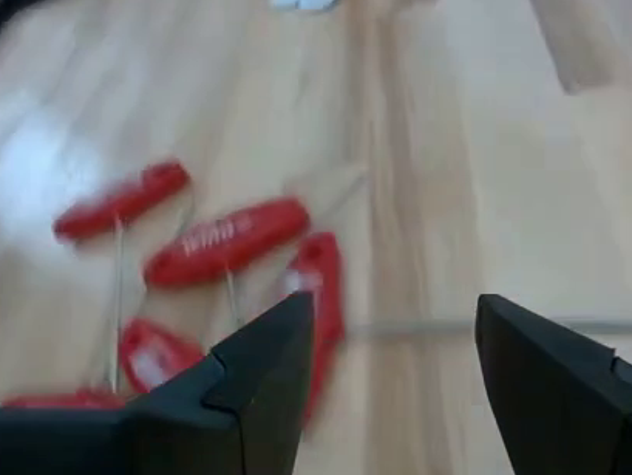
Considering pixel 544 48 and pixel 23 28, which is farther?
pixel 23 28

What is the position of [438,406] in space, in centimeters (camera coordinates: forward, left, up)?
(15.9, -3.9, -5.4)

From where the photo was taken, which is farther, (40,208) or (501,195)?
(40,208)

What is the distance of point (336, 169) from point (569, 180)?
0.337 feet

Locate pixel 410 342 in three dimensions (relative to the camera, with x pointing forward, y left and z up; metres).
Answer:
(0.174, -0.033, -0.037)

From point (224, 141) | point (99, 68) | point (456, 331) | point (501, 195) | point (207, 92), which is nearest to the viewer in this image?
point (456, 331)

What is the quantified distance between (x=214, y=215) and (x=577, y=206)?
16.4 centimetres

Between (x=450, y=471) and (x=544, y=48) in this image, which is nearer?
(x=450, y=471)

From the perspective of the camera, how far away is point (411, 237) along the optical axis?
0.200 meters

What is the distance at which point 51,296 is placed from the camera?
0.261 meters

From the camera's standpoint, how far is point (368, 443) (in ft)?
0.526

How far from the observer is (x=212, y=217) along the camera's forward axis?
0.824ft

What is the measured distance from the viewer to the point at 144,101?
1.134 ft

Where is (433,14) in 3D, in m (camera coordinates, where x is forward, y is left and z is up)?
(0.283, -0.068, 0.129)

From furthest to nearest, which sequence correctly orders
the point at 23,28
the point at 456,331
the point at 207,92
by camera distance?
1. the point at 23,28
2. the point at 207,92
3. the point at 456,331

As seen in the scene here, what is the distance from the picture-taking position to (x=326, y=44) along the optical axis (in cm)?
30.5

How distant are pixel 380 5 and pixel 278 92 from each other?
88 mm

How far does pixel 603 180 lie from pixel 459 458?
11.5 centimetres

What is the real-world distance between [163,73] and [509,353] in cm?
33.7

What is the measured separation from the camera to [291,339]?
82mm

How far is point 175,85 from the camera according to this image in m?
0.342

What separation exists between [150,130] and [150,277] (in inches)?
5.12

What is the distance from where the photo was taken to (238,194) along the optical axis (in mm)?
254
